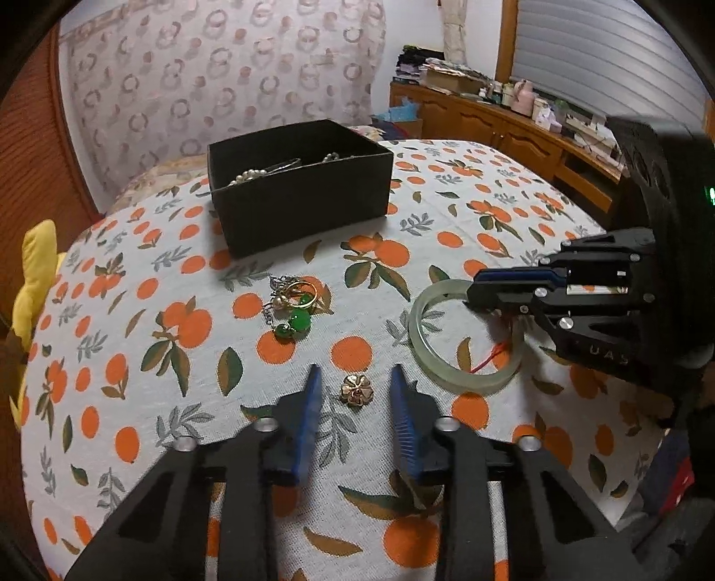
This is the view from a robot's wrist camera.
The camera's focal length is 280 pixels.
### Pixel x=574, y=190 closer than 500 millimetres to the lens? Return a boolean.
False

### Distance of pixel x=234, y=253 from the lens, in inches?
7

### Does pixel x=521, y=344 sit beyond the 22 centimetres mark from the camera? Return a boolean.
False

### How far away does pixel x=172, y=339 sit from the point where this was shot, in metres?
0.14

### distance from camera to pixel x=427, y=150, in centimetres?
34

